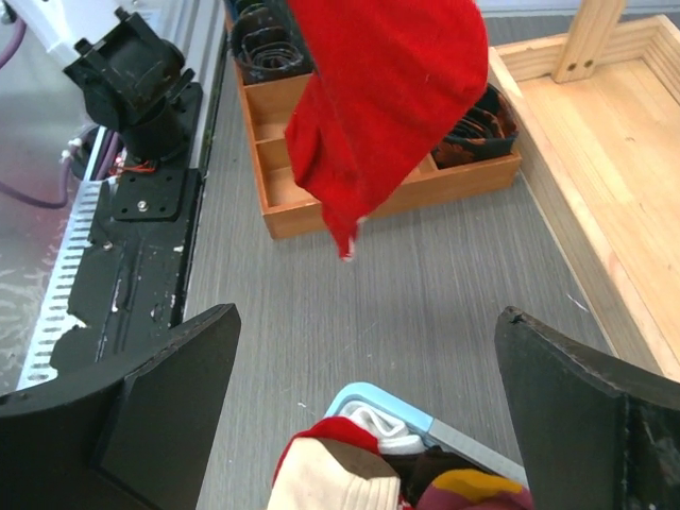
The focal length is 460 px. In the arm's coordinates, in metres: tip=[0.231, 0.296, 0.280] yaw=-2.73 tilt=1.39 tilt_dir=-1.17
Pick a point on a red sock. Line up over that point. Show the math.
Red sock: at (335, 427)
Going straight down, the gripper lands at: (359, 422)
Error right in the picture ≈ -0.016 m
Error up in the picture ≈ -0.003 m
Picture right, in the arm's axes = (cos(yaw), sin(yaw)) = (cos(-2.73), sin(-2.73)) = (-0.916, -0.400)
Picture up, in the arm's axes = (-sin(yaw), cos(yaw)) = (0.400, -0.916)
Move = error right · picture right + error up · picture up = -0.016 · (-0.916, -0.400) + (-0.003) · (0.400, -0.916) = (0.013, 0.009) m
New position = tip + move = (0.231, 0.296) + (0.013, 0.009) = (0.244, 0.305) m
Length of the move = √(0.013² + 0.009²) = 0.016 m
Lined up already (within 0.02 m)? 0.016 < 0.02, so yes
